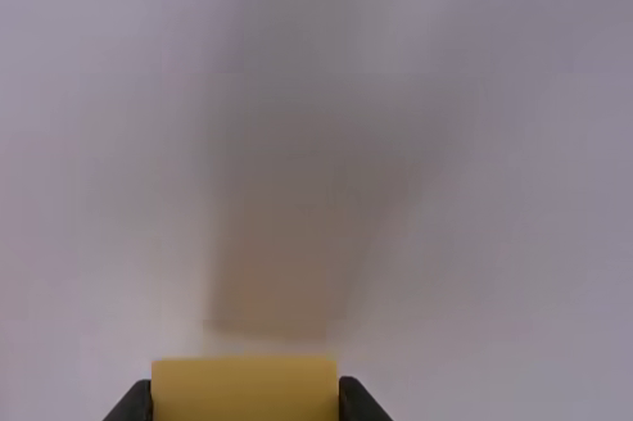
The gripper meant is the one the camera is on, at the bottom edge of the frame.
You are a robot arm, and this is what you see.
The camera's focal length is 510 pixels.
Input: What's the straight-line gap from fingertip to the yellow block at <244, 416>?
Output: 1.1 cm
